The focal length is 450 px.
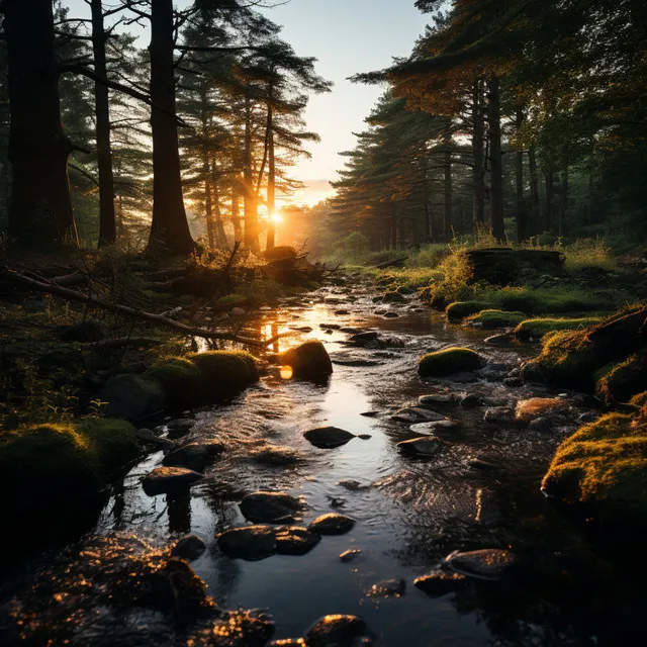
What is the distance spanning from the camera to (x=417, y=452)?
350 cm

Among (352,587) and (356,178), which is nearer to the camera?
(352,587)

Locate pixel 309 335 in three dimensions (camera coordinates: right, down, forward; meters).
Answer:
(-0.26, 0.22, 8.50)

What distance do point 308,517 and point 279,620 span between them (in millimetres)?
776

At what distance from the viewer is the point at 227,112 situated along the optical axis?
22.8m

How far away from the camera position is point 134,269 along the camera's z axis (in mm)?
9422

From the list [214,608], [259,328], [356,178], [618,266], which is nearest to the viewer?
[214,608]

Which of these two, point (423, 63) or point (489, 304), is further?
point (423, 63)

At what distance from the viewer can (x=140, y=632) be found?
183 cm

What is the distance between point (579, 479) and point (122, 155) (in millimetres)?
36519

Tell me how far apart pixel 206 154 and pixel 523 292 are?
19727mm

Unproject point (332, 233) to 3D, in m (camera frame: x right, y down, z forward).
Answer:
(1.41, -14.80, 73.38)

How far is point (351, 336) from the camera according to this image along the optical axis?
328 inches

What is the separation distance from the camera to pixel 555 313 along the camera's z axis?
9281 millimetres

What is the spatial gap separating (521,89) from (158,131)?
9.45 m

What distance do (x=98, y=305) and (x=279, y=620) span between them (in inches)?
140

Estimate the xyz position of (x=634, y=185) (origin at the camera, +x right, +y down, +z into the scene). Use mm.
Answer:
(17241, -7653, 24875)

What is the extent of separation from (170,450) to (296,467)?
3.49 feet

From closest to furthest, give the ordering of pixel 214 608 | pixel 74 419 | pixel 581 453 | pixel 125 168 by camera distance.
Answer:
pixel 214 608 < pixel 581 453 < pixel 74 419 < pixel 125 168

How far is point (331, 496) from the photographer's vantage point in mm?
2885

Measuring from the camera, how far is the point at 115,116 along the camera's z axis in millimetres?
29516

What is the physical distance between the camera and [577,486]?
104 inches

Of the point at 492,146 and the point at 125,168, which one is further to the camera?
the point at 125,168
